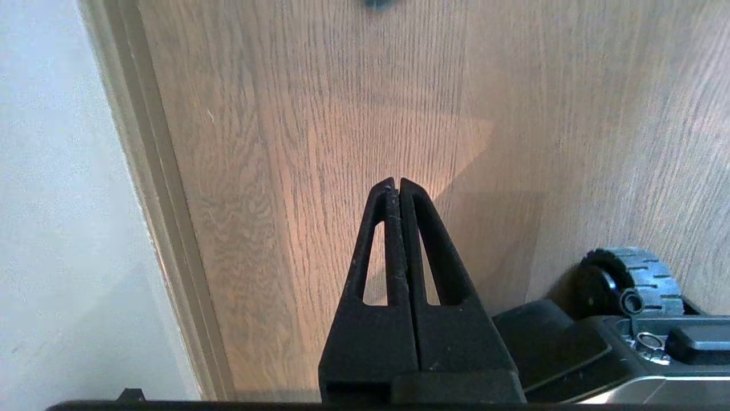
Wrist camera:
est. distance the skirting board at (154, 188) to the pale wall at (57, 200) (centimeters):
12.1
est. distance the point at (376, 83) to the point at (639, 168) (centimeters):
36.5
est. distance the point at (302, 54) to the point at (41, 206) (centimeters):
29.1
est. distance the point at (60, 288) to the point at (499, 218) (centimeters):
50.1
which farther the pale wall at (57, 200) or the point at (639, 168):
point at (639, 168)
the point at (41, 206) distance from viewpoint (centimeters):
30.4
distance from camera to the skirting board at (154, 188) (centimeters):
43.8
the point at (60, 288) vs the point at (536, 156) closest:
point at (60, 288)
